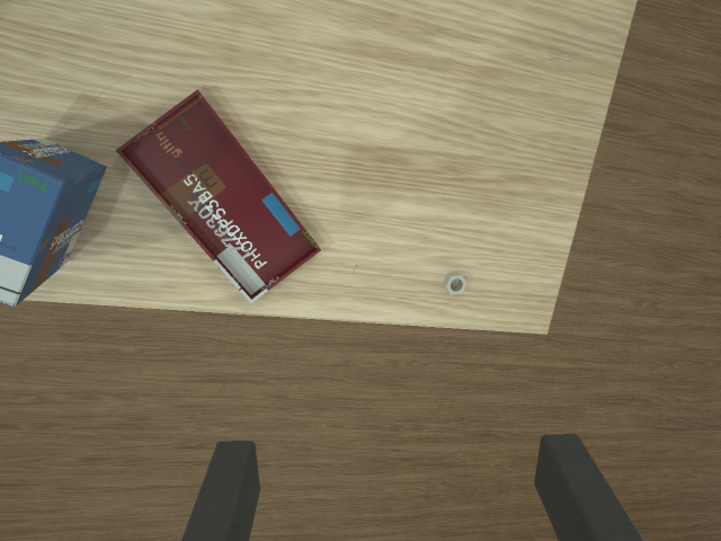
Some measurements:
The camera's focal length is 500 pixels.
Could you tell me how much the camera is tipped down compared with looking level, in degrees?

69

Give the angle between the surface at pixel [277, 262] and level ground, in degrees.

0

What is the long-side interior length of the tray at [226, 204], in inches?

4.0

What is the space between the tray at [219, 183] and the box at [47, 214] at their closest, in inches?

0.4

